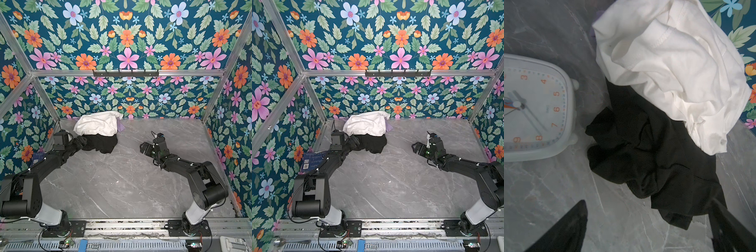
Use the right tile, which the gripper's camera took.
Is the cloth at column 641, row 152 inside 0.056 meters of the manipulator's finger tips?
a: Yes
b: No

b: No

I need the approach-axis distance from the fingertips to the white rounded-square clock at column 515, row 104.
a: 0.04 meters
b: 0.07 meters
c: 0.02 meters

b: 0.07 meters

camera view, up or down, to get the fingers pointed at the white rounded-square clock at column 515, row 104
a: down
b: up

b: up

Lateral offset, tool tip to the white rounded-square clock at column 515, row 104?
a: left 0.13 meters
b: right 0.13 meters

a: left 0.13 meters

